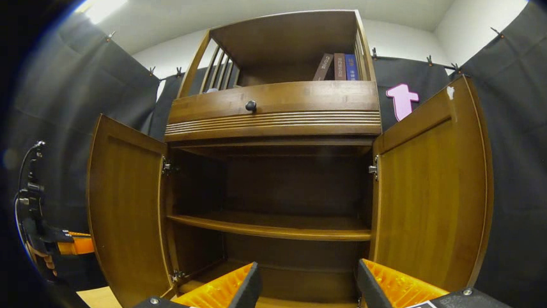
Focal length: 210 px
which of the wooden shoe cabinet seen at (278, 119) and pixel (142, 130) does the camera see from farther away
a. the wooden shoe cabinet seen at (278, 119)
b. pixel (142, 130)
b. pixel (142, 130)
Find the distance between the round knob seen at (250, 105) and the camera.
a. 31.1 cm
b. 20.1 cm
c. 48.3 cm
c. 48.3 cm
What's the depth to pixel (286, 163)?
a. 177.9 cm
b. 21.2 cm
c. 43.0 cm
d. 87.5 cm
d. 87.5 cm
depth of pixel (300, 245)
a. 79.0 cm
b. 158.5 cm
a. 79.0 cm
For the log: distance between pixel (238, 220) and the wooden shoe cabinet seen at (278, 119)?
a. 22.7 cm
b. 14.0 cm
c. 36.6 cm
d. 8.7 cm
c. 36.6 cm
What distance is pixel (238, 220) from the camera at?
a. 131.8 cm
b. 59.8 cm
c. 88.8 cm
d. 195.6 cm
b. 59.8 cm
